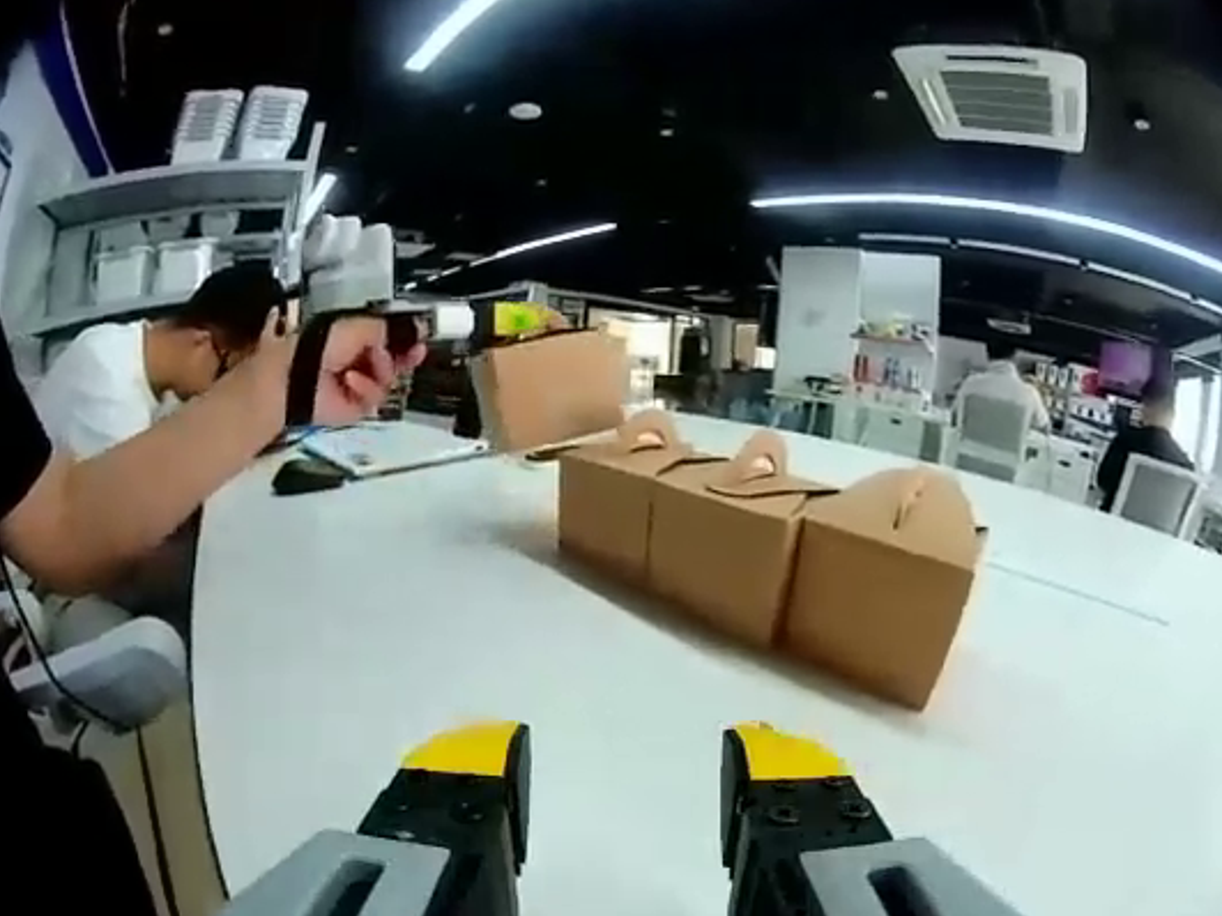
[request] Looking at the picture, what's the actual width of the paper box @ (548, 390)?
[a] 8.5 centimetres [b] 5.6 centimetres
[reply] a
[request] The paper box @ (548, 390), length end to end?
[a] 12.1 centimetres [b] 5.7 centimetres [c] 25.9 centimetres [d] 2.6 centimetres
[reply] a
[request] Estimate how far from the lens the brown box @ (889, 546) is.
[a] 10.9 centimetres [b] 21.1 centimetres [c] 40.7 centimetres
[reply] b
[request] What is the distance between the camera and the paper box @ (548, 390)?
[a] 18.3 centimetres [b] 36.3 centimetres [c] 9.2 centimetres [d] 72.2 centimetres
[reply] b
